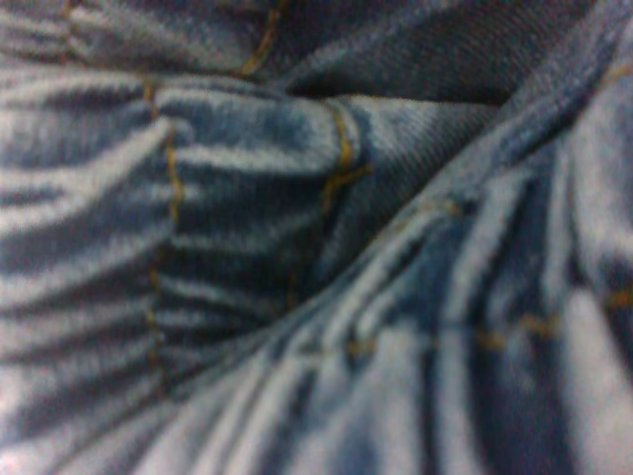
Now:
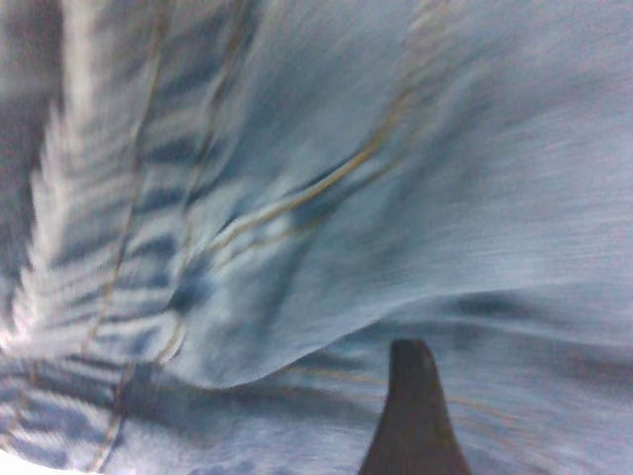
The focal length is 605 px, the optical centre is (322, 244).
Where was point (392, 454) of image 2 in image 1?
on the gripper
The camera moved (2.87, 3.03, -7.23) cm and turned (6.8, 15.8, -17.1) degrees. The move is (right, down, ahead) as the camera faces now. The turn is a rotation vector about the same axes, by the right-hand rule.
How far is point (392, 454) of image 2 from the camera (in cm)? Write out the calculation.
Same point in image 1: it moves with the camera, so can't triangulate
Estimated depth: about 8.5 cm
